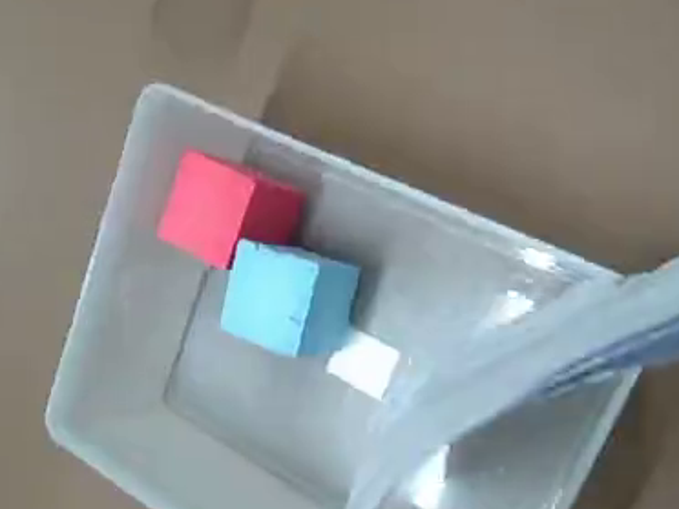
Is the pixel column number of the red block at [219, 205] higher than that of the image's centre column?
no

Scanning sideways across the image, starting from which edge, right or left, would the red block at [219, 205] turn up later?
right

